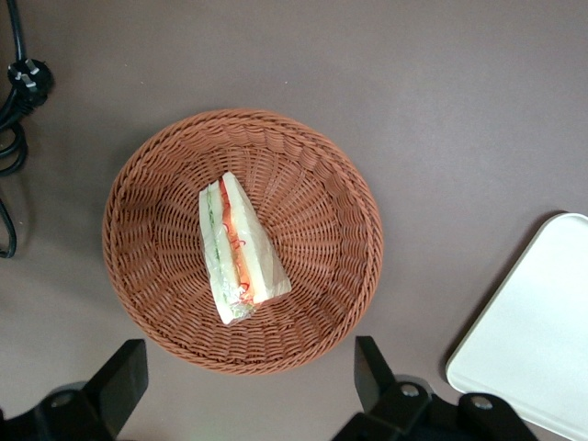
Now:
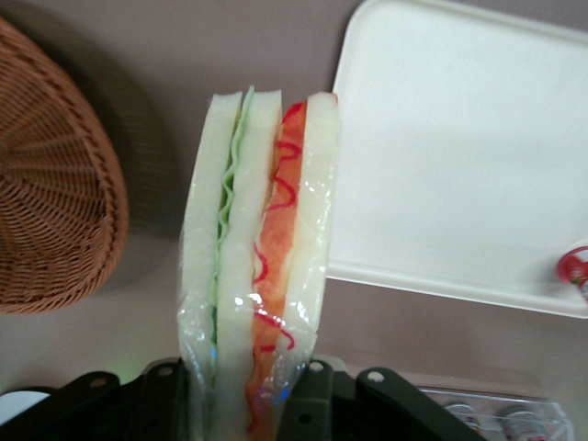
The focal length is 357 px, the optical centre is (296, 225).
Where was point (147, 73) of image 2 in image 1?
[397, 213]
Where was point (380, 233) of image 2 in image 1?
[512, 365]
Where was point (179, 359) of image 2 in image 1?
on the gripper
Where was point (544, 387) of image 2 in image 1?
out of view
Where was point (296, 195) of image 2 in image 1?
out of view
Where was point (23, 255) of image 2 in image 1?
hidden
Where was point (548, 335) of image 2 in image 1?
out of view
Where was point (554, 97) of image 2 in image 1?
out of view
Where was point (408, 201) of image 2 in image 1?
[541, 345]
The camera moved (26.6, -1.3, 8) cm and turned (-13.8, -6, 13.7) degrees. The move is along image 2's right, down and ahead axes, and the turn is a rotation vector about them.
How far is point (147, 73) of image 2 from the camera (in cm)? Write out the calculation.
Same point in image 1: (397, 213)
Lens distortion: small
Corrected for the turn = (397, 213) rotated by (13.8, 6, -13.7) degrees = (427, 92)
Disparity in x = 427 - 147 = 280 px
Pixels from centre = 427 - 296 = 131 px
Depth = (focal length · move right - pixels from centre · move ahead) / disparity = (357 · 26.6 - 131 · 8) / 280 = (9496.2 - 1048) / 280 = 8448.2 / 280 = 30.2 cm
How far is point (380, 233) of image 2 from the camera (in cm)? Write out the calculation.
Same point in image 1: (512, 365)
Lens distortion: small
Corrected for the turn = (512, 365) rotated by (13.8, 6, -13.7) degrees = (573, 220)
Disparity in x = 573 - 380 = 193 px
Pixels from centre = 573 - 296 = 277 px
Depth = (focal length · move right - pixels from centre · move ahead) / disparity = (357 · 26.6 - 277 · 8) / 193 = (9496.2 - 2216) / 193 = 7280.2 / 193 = 37.7 cm
